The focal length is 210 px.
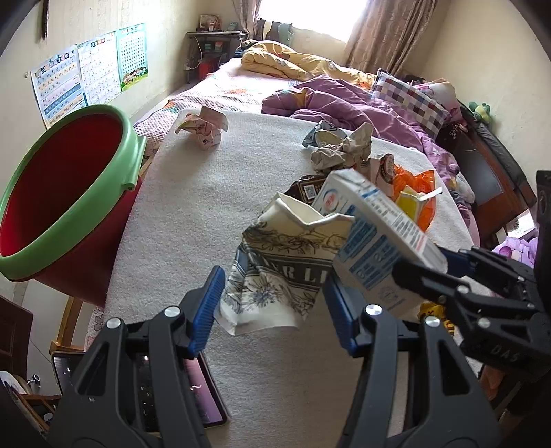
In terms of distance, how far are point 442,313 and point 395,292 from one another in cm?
10.1

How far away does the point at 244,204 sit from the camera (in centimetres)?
21.9

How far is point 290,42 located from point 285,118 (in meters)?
2.57

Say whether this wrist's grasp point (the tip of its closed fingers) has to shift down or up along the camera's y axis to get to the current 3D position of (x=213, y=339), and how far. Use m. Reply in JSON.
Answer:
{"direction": "down", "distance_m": 0.060}

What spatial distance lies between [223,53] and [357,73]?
1.73 metres

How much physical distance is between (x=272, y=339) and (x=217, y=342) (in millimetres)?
43

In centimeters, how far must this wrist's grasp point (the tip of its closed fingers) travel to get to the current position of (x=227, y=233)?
8.1

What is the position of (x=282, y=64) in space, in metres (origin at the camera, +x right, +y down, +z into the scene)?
(0.062, -1.201, 1.368)

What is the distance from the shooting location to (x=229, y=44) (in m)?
1.99

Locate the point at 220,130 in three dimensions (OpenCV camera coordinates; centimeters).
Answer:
(-7.2, -11.4, 26.1)

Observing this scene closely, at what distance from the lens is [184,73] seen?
2054 mm

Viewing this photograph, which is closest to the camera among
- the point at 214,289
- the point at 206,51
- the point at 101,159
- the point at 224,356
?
the point at 214,289

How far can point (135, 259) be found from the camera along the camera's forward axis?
160 millimetres

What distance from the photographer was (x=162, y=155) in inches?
9.37

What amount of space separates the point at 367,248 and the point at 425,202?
0.08 m

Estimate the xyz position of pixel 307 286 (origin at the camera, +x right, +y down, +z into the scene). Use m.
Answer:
(0.018, 0.037, 0.106)

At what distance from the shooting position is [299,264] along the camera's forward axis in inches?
4.28

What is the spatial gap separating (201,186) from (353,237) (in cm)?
16.4

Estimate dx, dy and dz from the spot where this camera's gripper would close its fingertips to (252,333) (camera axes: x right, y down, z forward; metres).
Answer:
(-0.017, 0.057, 0.017)

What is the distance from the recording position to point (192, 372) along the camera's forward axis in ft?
0.37

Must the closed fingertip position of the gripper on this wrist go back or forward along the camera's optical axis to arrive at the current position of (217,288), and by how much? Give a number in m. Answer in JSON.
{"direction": "back", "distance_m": 0.028}

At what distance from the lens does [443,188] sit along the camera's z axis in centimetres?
34.2

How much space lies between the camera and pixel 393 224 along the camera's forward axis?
0.399 feet

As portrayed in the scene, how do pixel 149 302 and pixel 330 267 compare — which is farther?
pixel 149 302

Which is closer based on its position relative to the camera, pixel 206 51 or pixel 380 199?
pixel 380 199

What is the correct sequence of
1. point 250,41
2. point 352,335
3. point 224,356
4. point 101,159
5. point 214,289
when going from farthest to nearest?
point 250,41, point 101,159, point 224,356, point 214,289, point 352,335

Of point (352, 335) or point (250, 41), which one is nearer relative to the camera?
point (352, 335)
